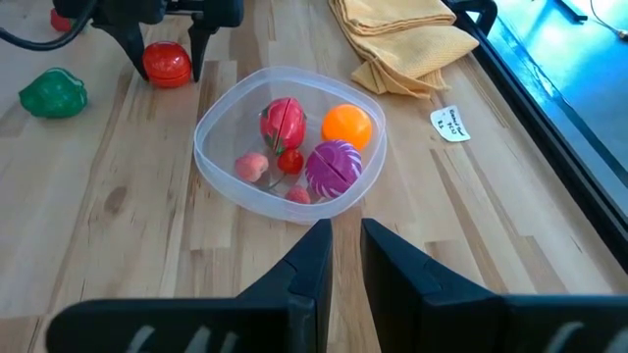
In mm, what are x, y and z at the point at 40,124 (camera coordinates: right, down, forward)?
(-314, -62, 353)

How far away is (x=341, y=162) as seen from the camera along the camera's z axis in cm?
29.3

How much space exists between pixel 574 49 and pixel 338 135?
3.31 meters

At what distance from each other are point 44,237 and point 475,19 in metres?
0.69

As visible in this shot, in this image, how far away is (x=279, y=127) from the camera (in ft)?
1.02

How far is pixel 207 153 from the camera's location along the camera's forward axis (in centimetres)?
34.7

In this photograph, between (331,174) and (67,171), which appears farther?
(67,171)

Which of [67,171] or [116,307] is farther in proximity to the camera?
[67,171]

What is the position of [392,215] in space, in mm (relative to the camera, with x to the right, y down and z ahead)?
(74, 36, 320)

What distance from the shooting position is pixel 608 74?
8.025 ft

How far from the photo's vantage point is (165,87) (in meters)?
0.40

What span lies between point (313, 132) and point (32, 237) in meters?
0.28

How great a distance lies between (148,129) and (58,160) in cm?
9.1

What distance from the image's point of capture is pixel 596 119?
210.0 cm

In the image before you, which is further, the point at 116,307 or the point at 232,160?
the point at 232,160

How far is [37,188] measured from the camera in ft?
1.00

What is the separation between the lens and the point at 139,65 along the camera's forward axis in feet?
1.26
